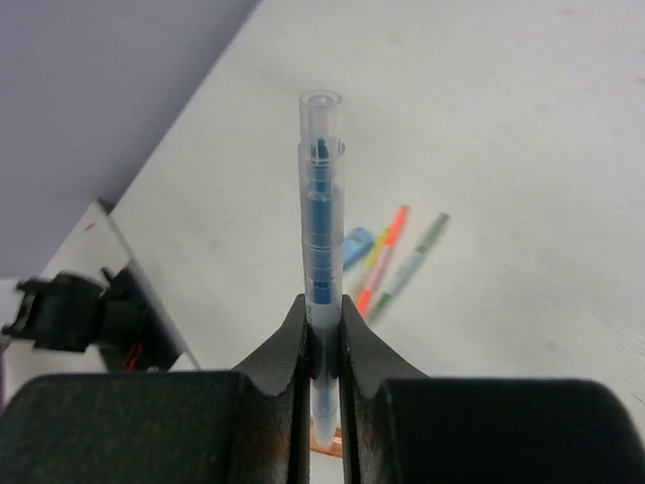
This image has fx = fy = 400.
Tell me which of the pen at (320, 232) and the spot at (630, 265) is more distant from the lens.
The spot at (630, 265)
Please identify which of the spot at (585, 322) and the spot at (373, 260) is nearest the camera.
The spot at (585, 322)
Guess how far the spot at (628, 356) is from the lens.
Approximately 27.5 centimetres
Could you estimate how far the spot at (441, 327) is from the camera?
Approximately 34.5 centimetres
